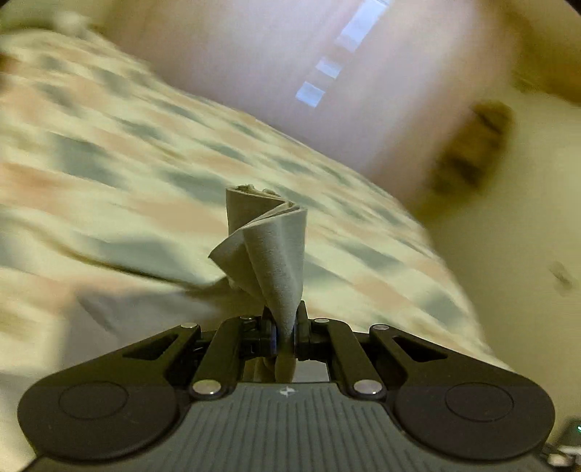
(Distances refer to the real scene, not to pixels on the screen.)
Between point (132, 197) and point (242, 85), what's the distance? Tell me briefly.
148.5cm or so.
Identify whichever of point (199, 296) and point (119, 146) lies farther from the camera. Answer in a sentence.
Point (119, 146) is the more distant one.
Need the farther of point (64, 312) and point (260, 35) from the camera. Tell me briefly.
Probably point (260, 35).
